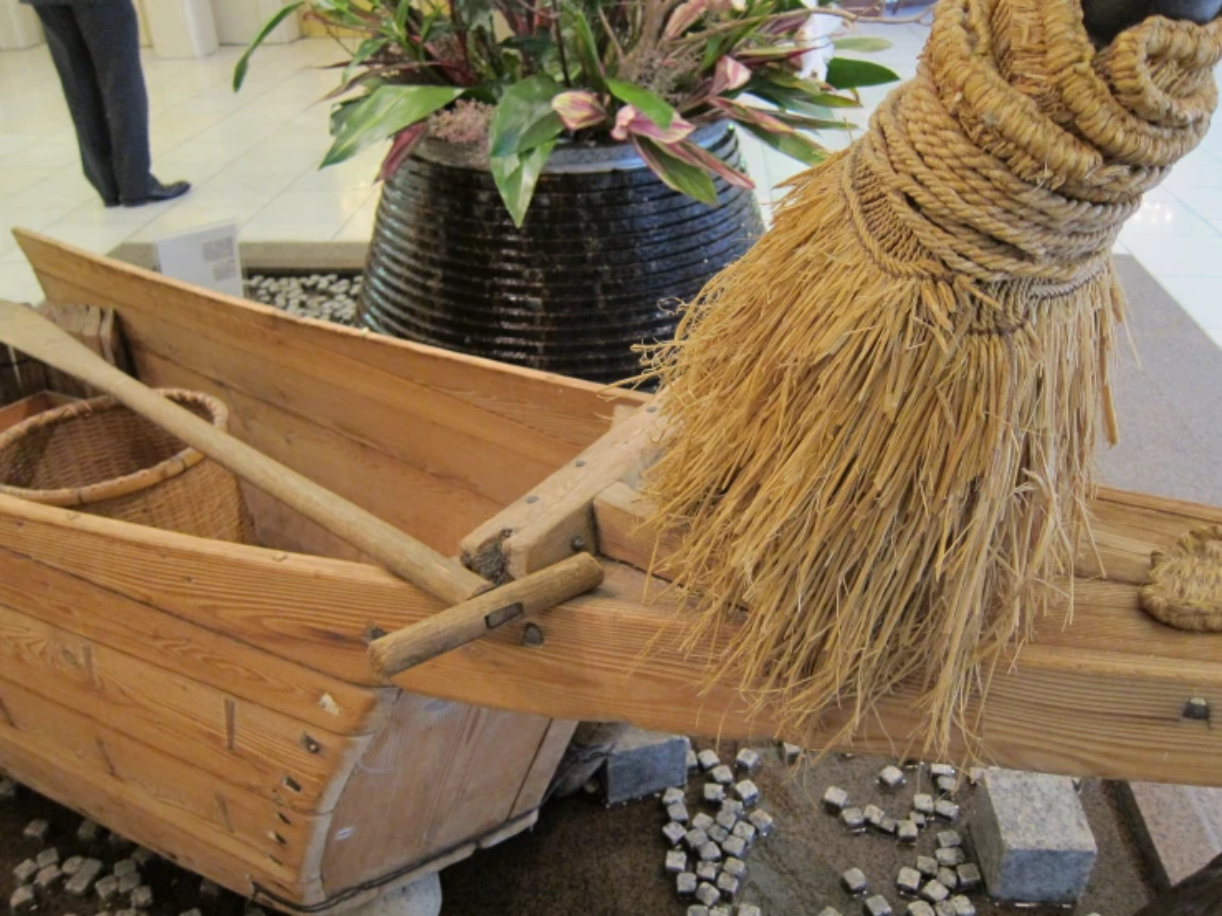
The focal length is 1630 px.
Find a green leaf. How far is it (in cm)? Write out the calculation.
Pixel: (386, 116)
Edge pixels: (323, 159), (457, 86)
Span in the image = sqrt((457 - 323)^2 + (159 - 86)^2) = 153 px
True span ≈ 19.0 cm
Distance from the camera = focal length * true span / span in the image = 1630 * 19.0 / 153 = 202.4 cm
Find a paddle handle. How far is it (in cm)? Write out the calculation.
Pixel: (483, 614)
Edge pixels: (371, 663), (601, 564)
Span in the image = sqrt((601 - 371)^2 + (663 - 564)^2) = 250 px
True span ≈ 22.1 cm
Distance from the camera = focal length * true span / span in the image = 1630 * 22.1 / 250 = 144.1 cm
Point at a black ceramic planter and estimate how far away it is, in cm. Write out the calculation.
Pixel: (553, 260)
Edge pixels: (367, 273), (761, 230)
Span in the image = sqrt((761 - 367)^2 + (273 - 230)^2) = 396 px
True span ≈ 52.6 cm
Distance from the camera = focal length * true span / span in the image = 1630 * 52.6 / 396 = 216.5 cm
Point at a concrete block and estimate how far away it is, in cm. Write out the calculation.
Pixel: (1032, 837)
Edge pixels: (997, 769), (1064, 901)
Span in the image = sqrt((1064 - 997)^2 + (901 - 769)^2) = 148 px
True span ≈ 17.4 cm
Distance from the camera = focal length * true span / span in the image = 1630 * 17.4 / 148 = 191.6 cm
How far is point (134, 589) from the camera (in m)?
1.69
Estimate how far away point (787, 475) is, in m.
1.35
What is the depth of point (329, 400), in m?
2.08
